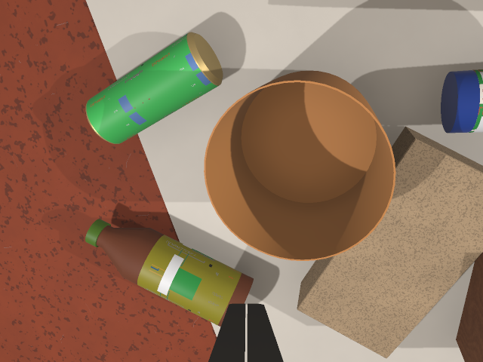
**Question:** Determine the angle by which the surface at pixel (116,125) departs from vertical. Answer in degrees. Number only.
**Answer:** 64

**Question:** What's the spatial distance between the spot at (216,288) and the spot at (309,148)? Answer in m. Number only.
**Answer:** 0.175

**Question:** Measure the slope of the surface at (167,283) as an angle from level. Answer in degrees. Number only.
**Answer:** 13

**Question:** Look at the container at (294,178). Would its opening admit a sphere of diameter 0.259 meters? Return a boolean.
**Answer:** false

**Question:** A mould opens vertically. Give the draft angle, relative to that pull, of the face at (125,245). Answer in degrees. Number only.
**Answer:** 42

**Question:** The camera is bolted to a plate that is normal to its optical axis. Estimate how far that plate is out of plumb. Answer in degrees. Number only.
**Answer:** 66

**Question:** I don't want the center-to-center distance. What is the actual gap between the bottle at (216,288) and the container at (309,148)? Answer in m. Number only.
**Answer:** 0.095

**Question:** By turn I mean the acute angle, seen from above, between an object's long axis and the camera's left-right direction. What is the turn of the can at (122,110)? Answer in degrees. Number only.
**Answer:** 30

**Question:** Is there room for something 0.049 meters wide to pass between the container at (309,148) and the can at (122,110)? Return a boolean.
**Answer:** false

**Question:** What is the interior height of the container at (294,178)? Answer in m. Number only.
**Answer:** 0.111

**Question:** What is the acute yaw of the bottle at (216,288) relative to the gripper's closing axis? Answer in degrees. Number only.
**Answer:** 22

